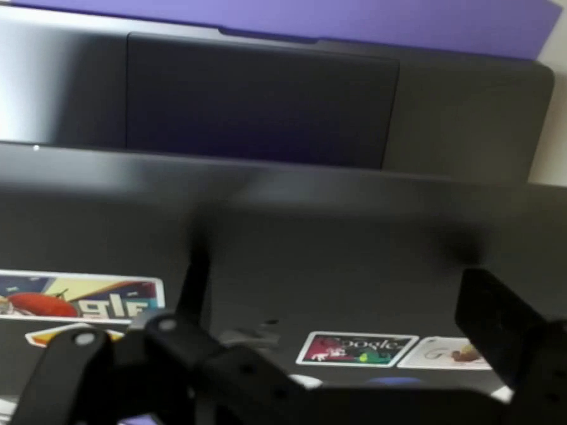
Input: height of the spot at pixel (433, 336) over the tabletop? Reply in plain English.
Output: The spot at pixel (433, 336) is 8.4 centimetres above the tabletop.
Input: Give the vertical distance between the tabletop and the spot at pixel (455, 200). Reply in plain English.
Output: The spot at pixel (455, 200) is 12.6 centimetres above the tabletop.
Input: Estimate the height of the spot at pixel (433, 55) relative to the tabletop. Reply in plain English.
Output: The spot at pixel (433, 55) is 0.0 centimetres above the tabletop.
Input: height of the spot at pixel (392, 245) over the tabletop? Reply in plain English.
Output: The spot at pixel (392, 245) is 11.5 centimetres above the tabletop.
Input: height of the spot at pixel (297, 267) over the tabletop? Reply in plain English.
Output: Relative to the tabletop, the height of the spot at pixel (297, 267) is 10.8 centimetres.
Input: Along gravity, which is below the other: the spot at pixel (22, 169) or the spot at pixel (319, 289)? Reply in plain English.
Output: The one that's lower is the spot at pixel (319, 289).
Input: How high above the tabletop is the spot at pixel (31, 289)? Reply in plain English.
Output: Relative to the tabletop, the height of the spot at pixel (31, 289) is 9.8 centimetres.
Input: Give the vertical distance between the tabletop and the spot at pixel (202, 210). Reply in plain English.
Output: The spot at pixel (202, 210) is 12.1 centimetres above the tabletop.
